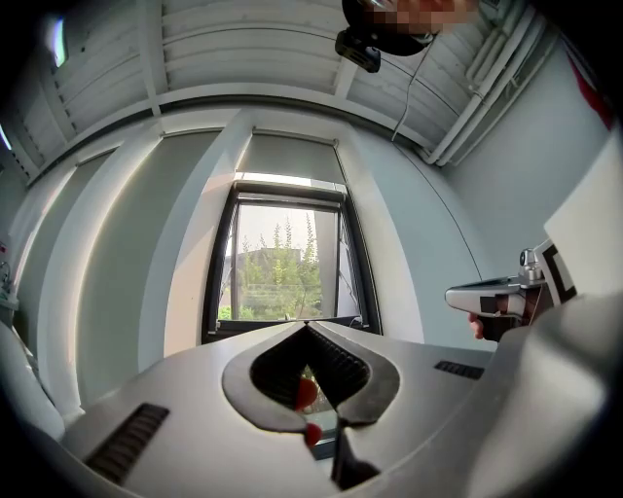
Q: 8.7 in — is the surface at (423, 302) closer than that to the camera? Answer yes or no.
A: no
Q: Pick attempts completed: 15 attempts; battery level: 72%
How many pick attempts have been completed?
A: 15 pick attempts have been completed.
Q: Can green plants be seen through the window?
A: Yes, leafy green plants are visible outside the window.
Q: Depth reading at the grey screen panel located at (292, 156)?
A: 38.6 in
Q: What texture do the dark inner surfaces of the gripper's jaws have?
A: Ribbed
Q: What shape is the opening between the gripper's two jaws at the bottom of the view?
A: The opening is roughly teardrop-shaped, with a point at the top.
Q: Measure the grey screen panel located at (292, 156) to the surface at (237, 169), straight line.
A: 16.6 in
